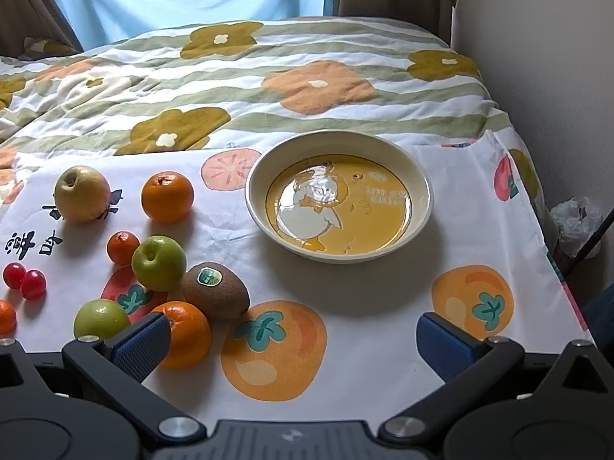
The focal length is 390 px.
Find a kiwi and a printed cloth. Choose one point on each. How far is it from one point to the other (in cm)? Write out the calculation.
Kiwi: pixel (215, 289), depth ≈ 32.3 cm
Printed cloth: pixel (362, 346), depth ≈ 31.7 cm
Difference across the image ≈ 13.6 cm
Depth difference = 32.3 - 31.7 = 0.6 cm
Distance = √(difference across the image² + depth difference²) = √(13.6² + 0.6²) = 13.6 cm
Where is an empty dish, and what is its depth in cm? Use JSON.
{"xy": [424, 196], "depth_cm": 39.4}
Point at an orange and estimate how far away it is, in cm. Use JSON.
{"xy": [187, 333], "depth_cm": 29.3}
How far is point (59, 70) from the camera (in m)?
1.09
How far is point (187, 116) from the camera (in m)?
0.89
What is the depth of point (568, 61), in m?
0.72
